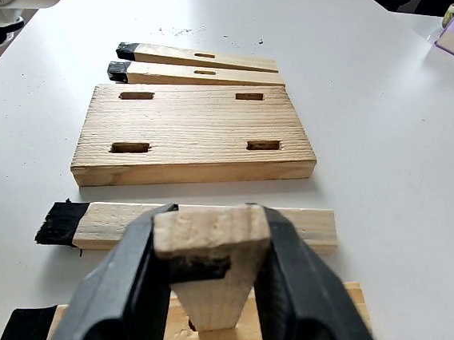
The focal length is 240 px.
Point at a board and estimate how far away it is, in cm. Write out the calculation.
Location: (148, 133)
Edge pixels: (80, 136), (303, 128)
Apparent size = sqrt((303 - 80)**2 + (136 - 128)**2) = 223 px
True size ~ 22.7 cm
Distance = focal length * true size / apparent size = 240 * 22.7 / 223 = 24.4 cm
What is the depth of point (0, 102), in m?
0.29
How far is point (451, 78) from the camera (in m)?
0.42
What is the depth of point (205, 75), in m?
0.32
